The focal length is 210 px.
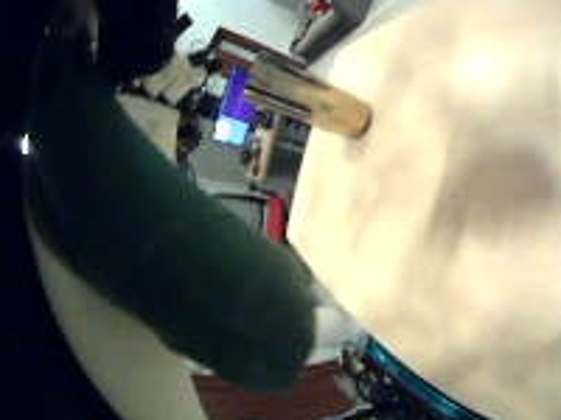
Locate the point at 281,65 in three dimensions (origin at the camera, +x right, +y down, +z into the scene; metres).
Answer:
(-0.022, -0.262, 0.362)

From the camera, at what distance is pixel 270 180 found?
2.83m

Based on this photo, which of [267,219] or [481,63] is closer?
[481,63]

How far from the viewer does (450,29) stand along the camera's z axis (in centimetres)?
20.7

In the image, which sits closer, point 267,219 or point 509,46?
point 509,46

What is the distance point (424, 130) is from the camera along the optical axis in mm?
269

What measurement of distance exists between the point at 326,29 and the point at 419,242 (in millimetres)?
3434

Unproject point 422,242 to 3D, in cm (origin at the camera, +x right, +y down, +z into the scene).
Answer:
(20.0, 5.9, 26.9)

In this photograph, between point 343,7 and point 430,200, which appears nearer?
point 430,200

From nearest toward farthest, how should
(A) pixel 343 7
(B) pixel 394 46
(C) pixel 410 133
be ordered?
(C) pixel 410 133 → (B) pixel 394 46 → (A) pixel 343 7

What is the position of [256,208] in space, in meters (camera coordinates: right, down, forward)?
(-0.231, -0.011, 2.231)

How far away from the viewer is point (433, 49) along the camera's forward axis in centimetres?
24.9

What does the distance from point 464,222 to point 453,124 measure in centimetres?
15.3

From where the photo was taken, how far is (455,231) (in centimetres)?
21.3

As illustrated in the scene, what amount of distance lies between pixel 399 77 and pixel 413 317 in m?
0.47

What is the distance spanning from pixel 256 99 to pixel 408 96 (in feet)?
0.98

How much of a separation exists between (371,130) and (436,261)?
0.31 meters

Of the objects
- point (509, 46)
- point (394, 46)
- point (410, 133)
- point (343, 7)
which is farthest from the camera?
point (343, 7)

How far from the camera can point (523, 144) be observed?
0.380 ft

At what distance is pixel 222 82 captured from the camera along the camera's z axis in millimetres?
3730

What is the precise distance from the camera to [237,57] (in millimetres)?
3710

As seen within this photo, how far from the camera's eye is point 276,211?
81.12 inches

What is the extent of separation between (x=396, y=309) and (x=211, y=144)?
253.4 cm
